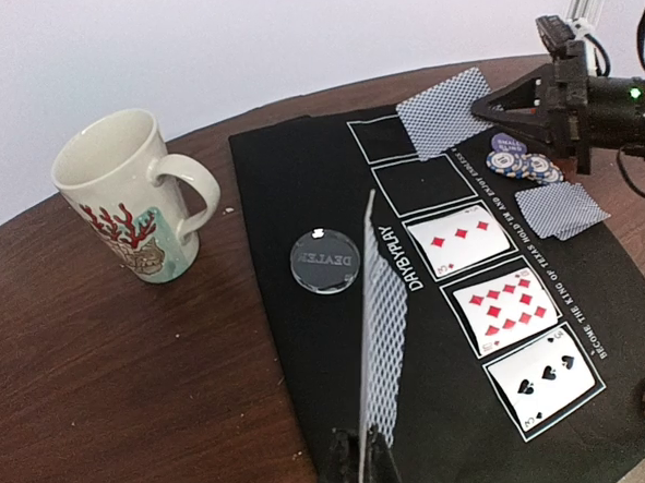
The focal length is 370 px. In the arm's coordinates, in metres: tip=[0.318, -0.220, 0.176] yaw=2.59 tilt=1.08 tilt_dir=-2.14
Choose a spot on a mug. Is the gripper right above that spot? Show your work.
Mug: at (117, 156)
Going straight down, the gripper lands at: (355, 477)
Error right in the picture ≈ -0.205 m
Error up in the picture ≈ 0.210 m
Picture right, in the arm's axes = (cos(yaw), sin(yaw)) = (cos(2.59), sin(2.59)) = (-0.852, 0.524)
Picture up, in the arm's axes = (-sin(yaw), cos(yaw)) = (-0.524, -0.852)
Move = error right × picture right + error up × picture up = -0.205 × (-0.852, 0.524) + 0.210 × (-0.524, -0.852) = (0.065, -0.286) m
Goal = tip + move = (0.318, -0.220) + (0.065, -0.286) = (0.383, -0.506) m
Distance to move = √(0.065² + (-0.286)²) = 0.293 m
Lined up (within 0.02 m)? 0.293 ≥ 0.02, so no
